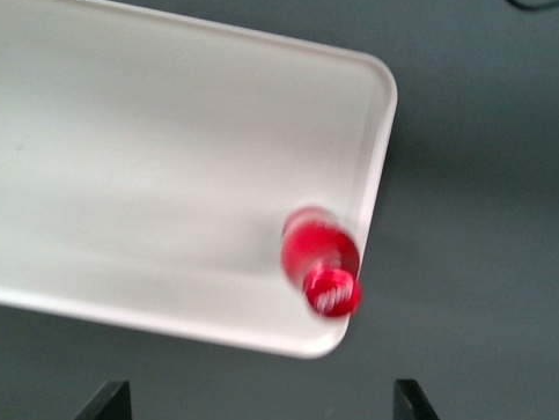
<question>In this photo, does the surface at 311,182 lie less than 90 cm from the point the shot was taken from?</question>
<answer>Yes</answer>
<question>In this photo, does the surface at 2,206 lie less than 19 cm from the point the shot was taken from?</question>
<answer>No</answer>
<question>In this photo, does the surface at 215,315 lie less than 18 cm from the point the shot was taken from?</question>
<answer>No</answer>
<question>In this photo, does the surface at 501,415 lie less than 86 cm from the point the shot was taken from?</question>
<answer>Yes</answer>
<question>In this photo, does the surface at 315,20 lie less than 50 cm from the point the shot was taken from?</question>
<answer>Yes</answer>
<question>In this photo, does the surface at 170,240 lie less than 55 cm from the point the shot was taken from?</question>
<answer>Yes</answer>
